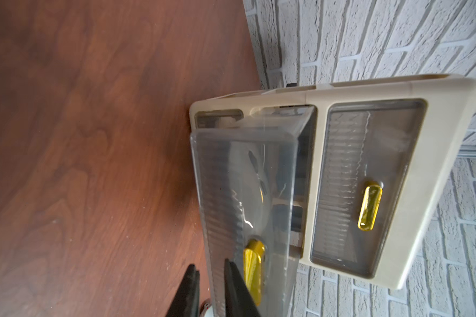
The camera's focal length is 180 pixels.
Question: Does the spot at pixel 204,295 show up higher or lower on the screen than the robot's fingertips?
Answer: Lower

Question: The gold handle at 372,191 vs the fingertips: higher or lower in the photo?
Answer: Higher

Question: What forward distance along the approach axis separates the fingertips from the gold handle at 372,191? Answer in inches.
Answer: Approx. 3.4 in

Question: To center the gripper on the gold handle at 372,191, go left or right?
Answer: Right

